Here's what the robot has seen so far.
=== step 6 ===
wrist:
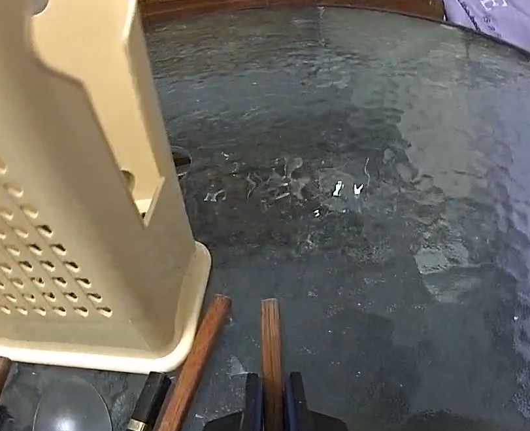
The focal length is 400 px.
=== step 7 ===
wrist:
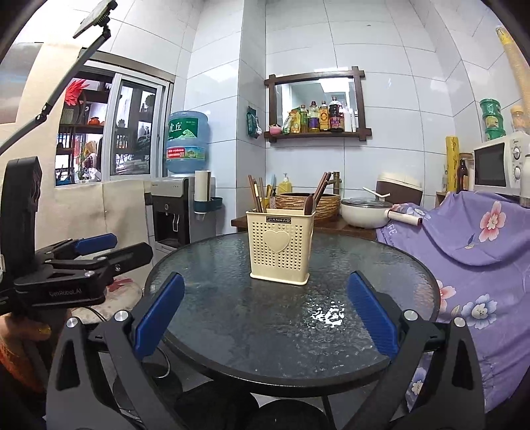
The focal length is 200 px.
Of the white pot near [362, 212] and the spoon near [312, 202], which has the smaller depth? The spoon
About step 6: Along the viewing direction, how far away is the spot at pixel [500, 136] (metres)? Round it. 0.23 m
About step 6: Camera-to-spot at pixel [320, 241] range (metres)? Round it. 0.18 m
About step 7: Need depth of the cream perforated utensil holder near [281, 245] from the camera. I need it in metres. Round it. 0.43 m
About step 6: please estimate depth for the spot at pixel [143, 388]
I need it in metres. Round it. 0.13 m
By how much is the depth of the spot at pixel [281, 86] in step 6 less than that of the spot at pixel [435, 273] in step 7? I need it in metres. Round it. 0.24 m
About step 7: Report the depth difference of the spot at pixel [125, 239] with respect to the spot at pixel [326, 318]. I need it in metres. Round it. 0.72 m
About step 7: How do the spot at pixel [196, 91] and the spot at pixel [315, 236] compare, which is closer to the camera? The spot at pixel [315, 236]
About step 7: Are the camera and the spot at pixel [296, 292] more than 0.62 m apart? No
